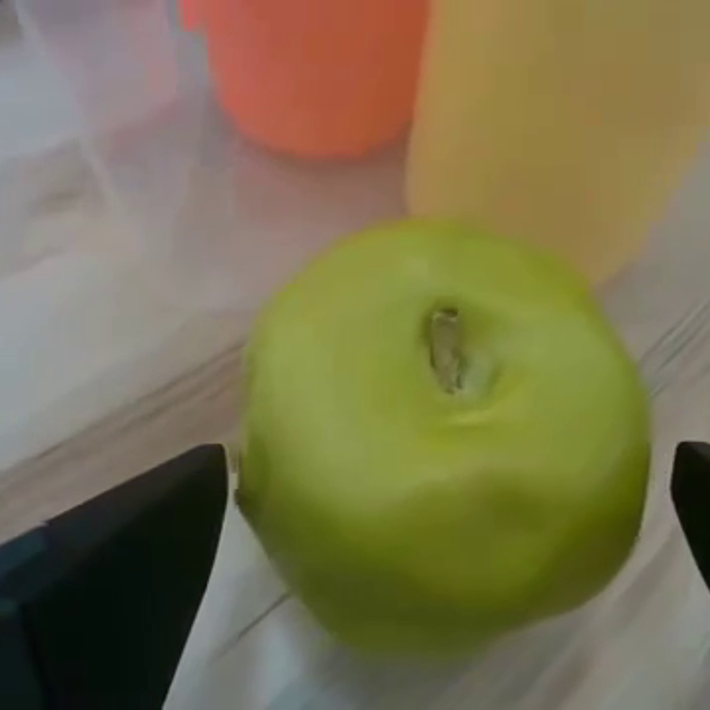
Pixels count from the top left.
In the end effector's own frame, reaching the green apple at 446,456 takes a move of 0 cm to the left, 2 cm up and 2 cm back.
